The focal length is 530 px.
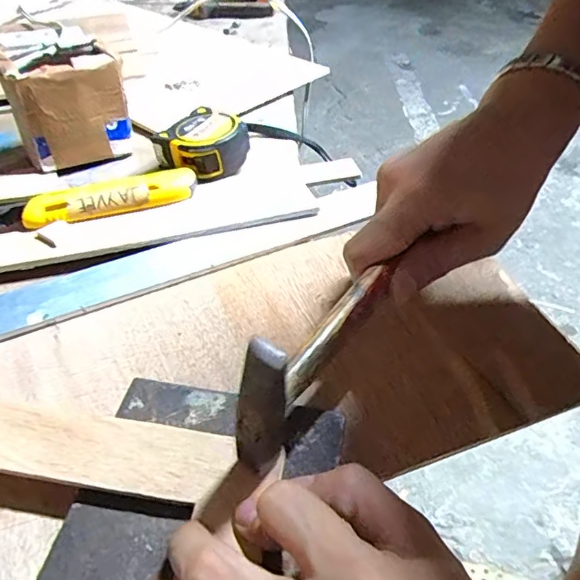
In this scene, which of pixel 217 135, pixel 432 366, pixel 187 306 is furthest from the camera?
pixel 217 135

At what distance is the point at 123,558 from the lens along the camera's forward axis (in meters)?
0.225

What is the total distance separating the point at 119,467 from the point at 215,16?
72.5cm

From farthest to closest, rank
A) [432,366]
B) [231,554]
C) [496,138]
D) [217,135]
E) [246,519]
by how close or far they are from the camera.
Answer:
[217,135] → [432,366] → [496,138] → [246,519] → [231,554]

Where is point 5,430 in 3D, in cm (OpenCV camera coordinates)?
(-13.5, 6.6, 25.6)

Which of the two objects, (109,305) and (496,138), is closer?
(496,138)

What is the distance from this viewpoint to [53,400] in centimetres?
29.0

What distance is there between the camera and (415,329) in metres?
0.322

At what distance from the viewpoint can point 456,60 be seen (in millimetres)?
2596

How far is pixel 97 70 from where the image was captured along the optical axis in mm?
428

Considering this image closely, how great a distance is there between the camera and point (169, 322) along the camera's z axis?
329mm

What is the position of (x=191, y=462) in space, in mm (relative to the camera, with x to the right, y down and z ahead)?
(-44, 78, 243)

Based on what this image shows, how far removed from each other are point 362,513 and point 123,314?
0.194 metres

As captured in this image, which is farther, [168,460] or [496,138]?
[496,138]

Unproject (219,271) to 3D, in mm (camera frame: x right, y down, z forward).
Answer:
(-47, -13, 359)

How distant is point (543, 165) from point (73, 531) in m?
0.291

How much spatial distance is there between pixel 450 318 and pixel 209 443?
0.559 feet

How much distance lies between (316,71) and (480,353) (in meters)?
0.408

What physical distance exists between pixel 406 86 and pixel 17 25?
2.049 meters

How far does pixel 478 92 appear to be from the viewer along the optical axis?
95.51 inches

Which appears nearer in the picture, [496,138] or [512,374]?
[496,138]

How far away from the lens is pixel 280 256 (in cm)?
37.1

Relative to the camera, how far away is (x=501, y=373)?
1.003 ft
